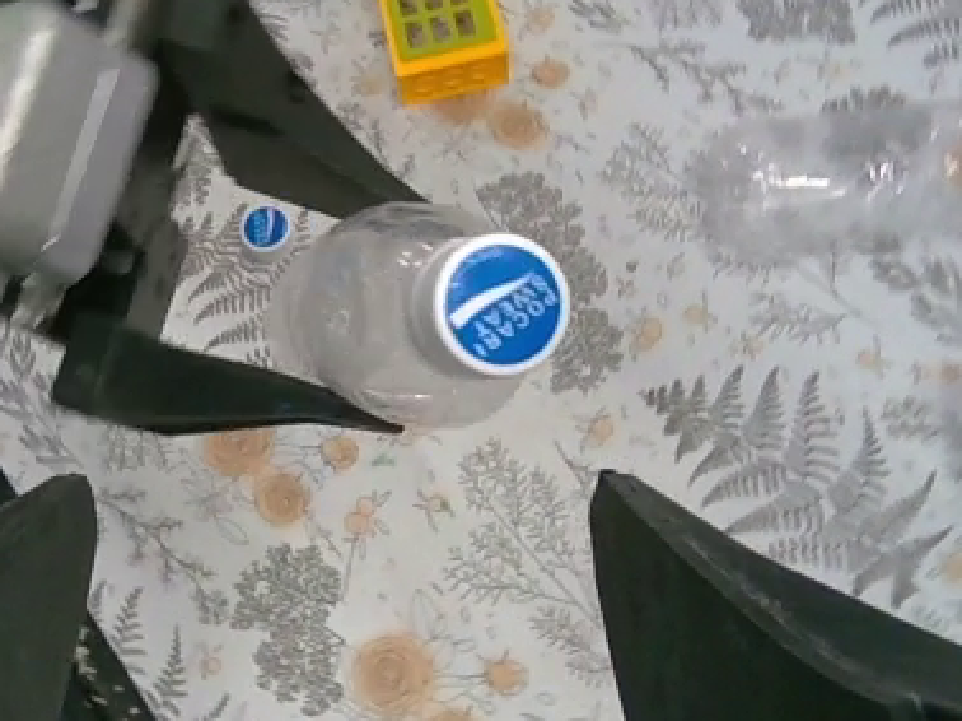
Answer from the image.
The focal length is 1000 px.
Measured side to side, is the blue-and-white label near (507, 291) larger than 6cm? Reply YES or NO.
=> NO
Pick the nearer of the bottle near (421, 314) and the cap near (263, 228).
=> The bottle sits closer.
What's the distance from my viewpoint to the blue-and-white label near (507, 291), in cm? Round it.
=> I'd say 20cm.
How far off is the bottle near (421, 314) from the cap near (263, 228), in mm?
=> My estimate is 363mm.
